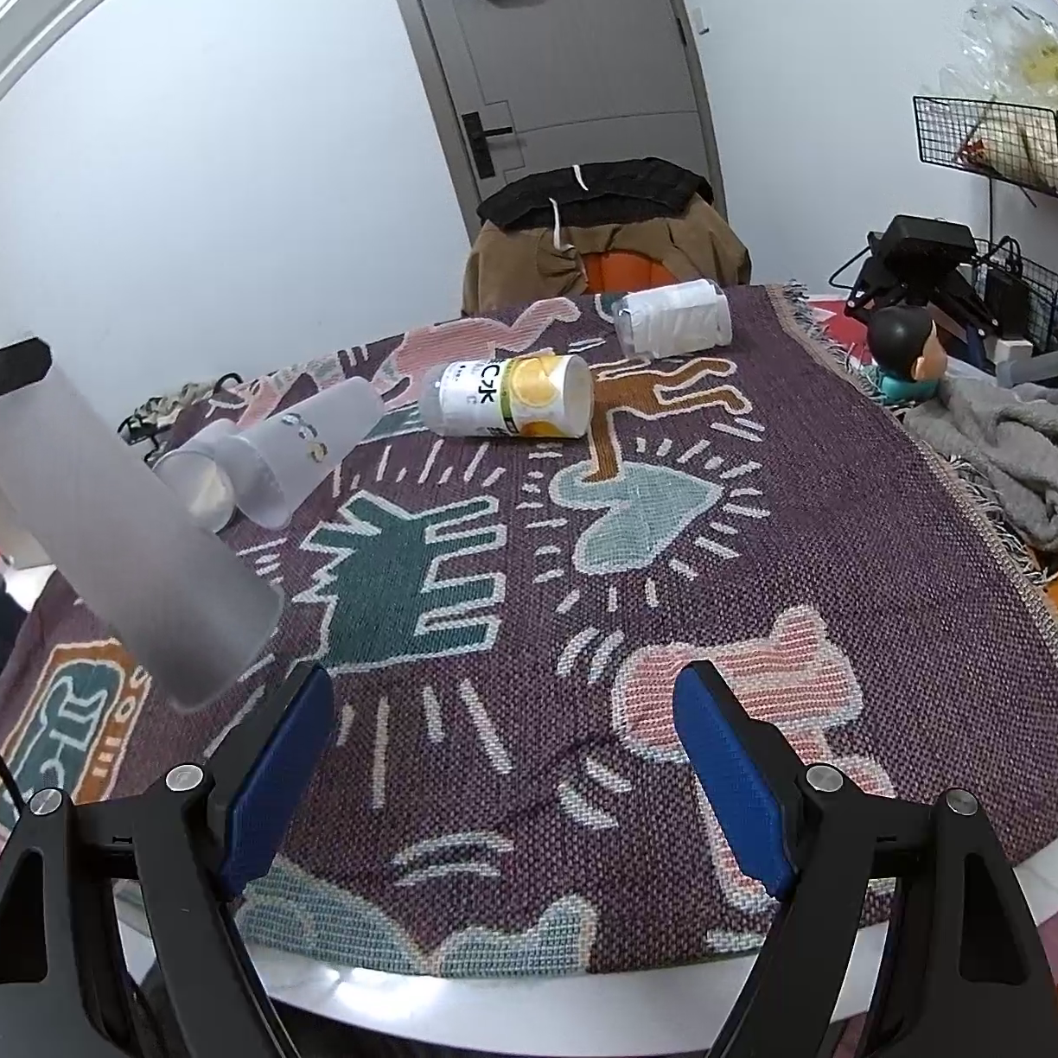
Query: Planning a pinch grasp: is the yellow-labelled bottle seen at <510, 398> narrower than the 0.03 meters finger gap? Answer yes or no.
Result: no
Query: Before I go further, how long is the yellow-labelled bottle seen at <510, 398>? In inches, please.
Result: About 5.4 inches, I think.
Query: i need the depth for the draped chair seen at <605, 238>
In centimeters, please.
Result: 98.1 centimeters, roughly.
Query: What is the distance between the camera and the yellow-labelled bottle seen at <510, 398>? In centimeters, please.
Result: 37.8 centimeters.
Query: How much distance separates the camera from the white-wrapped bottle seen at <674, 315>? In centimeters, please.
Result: Maybe 42.9 centimeters.
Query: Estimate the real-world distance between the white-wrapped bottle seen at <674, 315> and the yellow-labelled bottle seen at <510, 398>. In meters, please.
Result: roughly 0.183 meters
